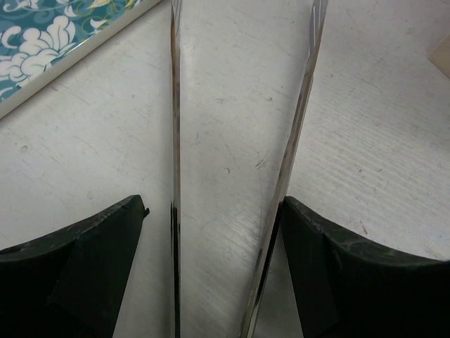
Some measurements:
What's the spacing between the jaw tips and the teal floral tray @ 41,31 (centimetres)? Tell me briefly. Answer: approx 17.4cm
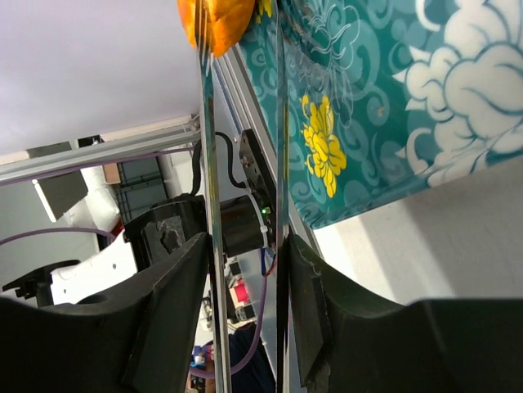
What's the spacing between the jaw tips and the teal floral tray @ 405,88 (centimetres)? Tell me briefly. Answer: approx 9.0cm
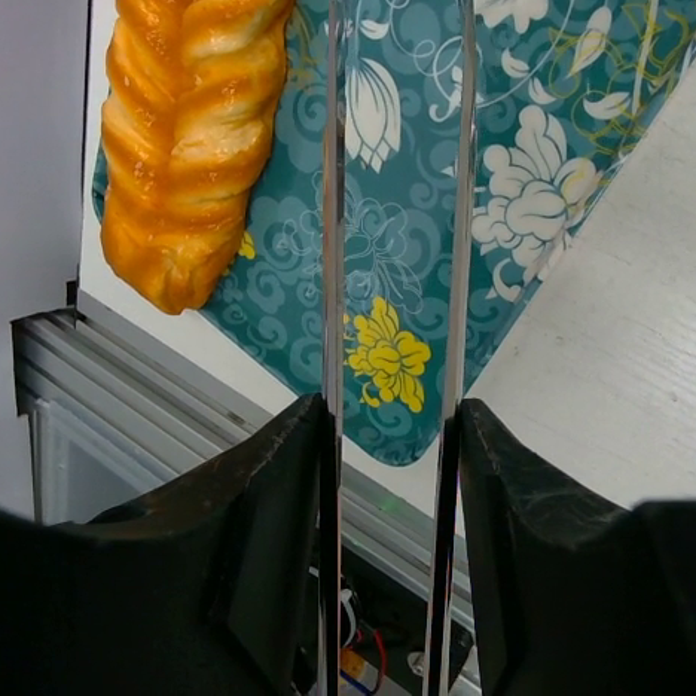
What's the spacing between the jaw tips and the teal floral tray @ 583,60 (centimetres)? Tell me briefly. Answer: approx 16.6cm
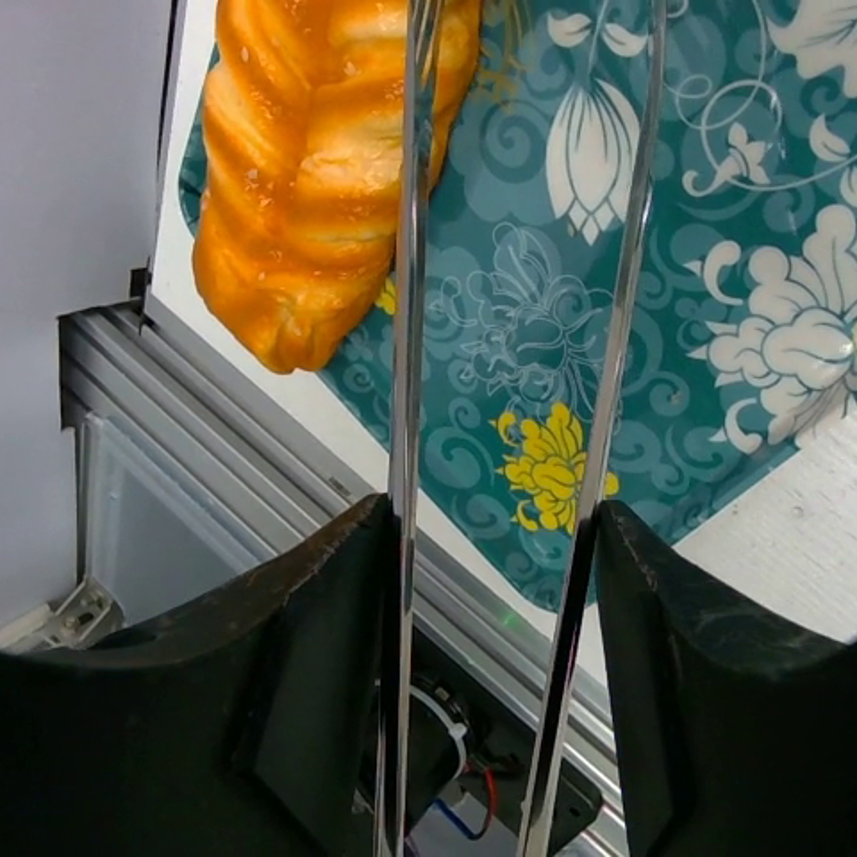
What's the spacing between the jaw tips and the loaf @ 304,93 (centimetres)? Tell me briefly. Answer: approx 18.0cm
